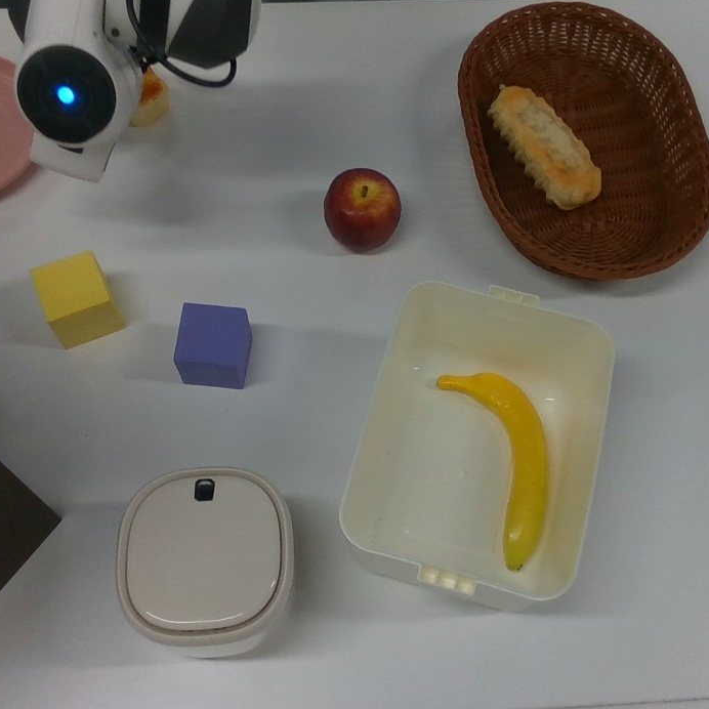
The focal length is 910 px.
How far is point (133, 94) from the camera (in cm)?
70.6
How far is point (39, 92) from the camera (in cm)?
65.1
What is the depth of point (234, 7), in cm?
68.3
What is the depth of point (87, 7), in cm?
65.5
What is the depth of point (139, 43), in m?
0.705
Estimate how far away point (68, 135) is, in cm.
67.3
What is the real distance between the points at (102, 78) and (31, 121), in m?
0.063
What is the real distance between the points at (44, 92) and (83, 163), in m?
0.166
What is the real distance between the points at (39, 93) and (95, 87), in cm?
4.0
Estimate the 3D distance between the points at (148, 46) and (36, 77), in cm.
9.9
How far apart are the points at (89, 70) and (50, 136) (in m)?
0.060
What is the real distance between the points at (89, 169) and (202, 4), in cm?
21.3
